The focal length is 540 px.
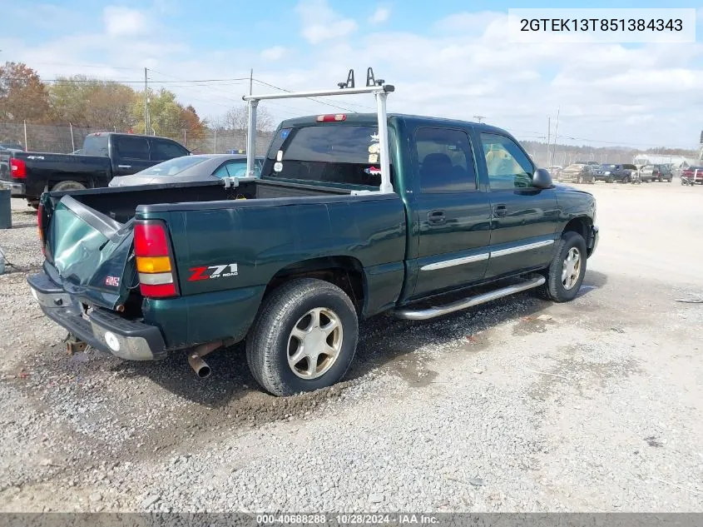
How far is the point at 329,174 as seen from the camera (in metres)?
4.59

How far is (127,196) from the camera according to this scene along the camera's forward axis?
4391 mm

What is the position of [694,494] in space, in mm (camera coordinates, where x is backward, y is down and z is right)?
(-2766, 1189, 1762)

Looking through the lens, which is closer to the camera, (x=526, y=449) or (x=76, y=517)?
(x=76, y=517)

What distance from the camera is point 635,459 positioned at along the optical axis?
3.06 metres

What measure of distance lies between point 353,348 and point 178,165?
6086 millimetres

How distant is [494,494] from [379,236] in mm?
1817

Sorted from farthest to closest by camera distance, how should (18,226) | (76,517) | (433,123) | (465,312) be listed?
(18,226) → (465,312) → (433,123) → (76,517)

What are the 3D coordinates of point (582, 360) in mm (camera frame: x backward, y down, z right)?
(-4512, 816, 1939)

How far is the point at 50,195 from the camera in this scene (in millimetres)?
3926

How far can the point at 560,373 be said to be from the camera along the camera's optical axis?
4230 mm

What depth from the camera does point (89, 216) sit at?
138 inches

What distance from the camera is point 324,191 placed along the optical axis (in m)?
4.48

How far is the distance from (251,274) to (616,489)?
90.1 inches

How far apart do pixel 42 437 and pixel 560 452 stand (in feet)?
9.66

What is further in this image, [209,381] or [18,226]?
[18,226]

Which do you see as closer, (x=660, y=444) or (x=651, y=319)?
(x=660, y=444)

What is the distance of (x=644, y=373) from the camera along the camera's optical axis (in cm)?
430

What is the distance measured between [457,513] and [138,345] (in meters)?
1.84

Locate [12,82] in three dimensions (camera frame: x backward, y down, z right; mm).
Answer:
(-42094, -14124, -26556)

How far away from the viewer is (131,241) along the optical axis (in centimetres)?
308

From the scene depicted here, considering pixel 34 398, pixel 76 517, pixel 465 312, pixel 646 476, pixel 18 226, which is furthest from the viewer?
pixel 18 226

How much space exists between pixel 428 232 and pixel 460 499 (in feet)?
6.73
